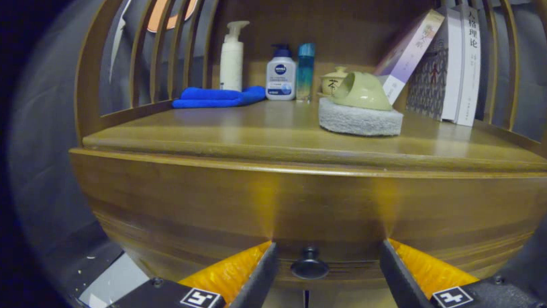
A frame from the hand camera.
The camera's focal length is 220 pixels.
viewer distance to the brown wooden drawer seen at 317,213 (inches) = 4.8
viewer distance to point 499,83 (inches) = 6.3
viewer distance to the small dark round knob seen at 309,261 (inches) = 4.8
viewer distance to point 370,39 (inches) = 14.7
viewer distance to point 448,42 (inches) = 8.0
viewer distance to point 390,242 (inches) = 4.5
